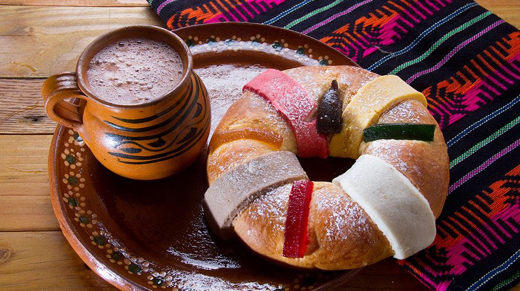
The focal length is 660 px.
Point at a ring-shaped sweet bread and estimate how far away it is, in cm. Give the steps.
Position in the image: (352, 197)
Opposite edges: (209, 157), (446, 182)
Span in pixels = √((446 - 209)² + (182 - 157)²) = 238 px
True span ≈ 17.0 cm
Depth = focal length · true span / span in pixels = 660 · 17.0 / 238 = 47.1 cm
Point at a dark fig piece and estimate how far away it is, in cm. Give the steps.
Position in the image: (329, 111)
Opposite edges: (327, 133), (333, 80)
Span in pixels = √((333 - 327)² + (133 - 80)²) = 53 px
True span ≈ 4.0 cm
Depth = focal length · true span / span in pixels = 660 · 4.0 / 53 = 49.8 cm
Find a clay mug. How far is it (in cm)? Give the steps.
Position in the image: (137, 123)
Opposite edges: (43, 84), (207, 137)
Span in pixels = √((207 - 43)² + (137 - 84)²) = 172 px
True span ≈ 11.9 cm
Depth = focal length · true span / span in pixels = 660 · 11.9 / 172 = 45.7 cm
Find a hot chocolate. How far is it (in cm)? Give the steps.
Position in the image: (134, 71)
Opposite edges: (88, 77), (181, 64)
Span in pixels = √((181 - 88)² + (77 - 64)²) = 94 px
True span ≈ 6.5 cm
Depth = focal length · true span / span in pixels = 660 · 6.5 / 94 = 45.6 cm
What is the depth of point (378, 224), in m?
0.45
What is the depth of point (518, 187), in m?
0.53
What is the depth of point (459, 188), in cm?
53.3
